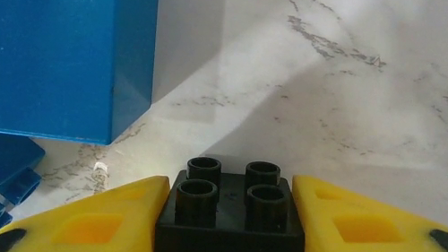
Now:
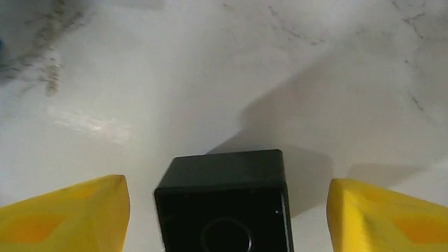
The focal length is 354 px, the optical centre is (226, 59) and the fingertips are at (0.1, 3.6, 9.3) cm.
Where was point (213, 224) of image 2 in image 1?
out of view
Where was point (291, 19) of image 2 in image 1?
[341, 131]
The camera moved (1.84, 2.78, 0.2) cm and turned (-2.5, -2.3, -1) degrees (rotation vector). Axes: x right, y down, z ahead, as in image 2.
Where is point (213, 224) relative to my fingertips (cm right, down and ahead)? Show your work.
In image 1: out of view, so can't triangulate
Estimated depth ≈ 8.5 cm
Right of the camera = (x − centre x) × depth ÷ focal length = (213 − 226) × 8.5 ÷ 354 = -0.3 cm
Down from the camera = (y − centre y) × depth ÷ focal length = (224 − 59) × 8.5 ÷ 354 = 4.0 cm
From the fingertips = (right, down, depth) − fingertips = (-0.3, 4.0, 8.5) − (0.1, 3.6, 9.3) = (-0.4, 0.4, -0.8) cm
If I closed now, would that point be between the fingertips? yes
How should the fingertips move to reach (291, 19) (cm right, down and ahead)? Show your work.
In image 1: (341, 131)
Lens distortion: small
With the camera's turn undone = (341, 131) rotated by (2.5, 2.3, 1) degrees = (355, 118)
Disparity in y = 118 − 19 = 99 px
Pixels from centre = 118 − 59 = 59 px
Depth = (focal length × move down − pixels from centre × move ahead) ÷ disparity = (354 × 2.78 − 59 × 0.2) ÷ 99 = (984.12 − 11.8) ÷ 99 = 972.32 ÷ 99 = 9.8 cm
Right of the camera = (x − centre x) × depth ÷ focal length = (291 − 226) × 9.8 ÷ 354 = 1.8 cm
Down from the camera = (y − centre y) × depth ÷ focal length = (19 − 59) × 9.8 ÷ 354 = -1.1 cm
From the fingertips = (right, down, depth) − fingertips = (1.8, -1.1, 9.8) − (0.1, 3.6, 9.3) = (1.7, -4.7, 0.5) cm
If I closed now, would that point be between the fingertips? no
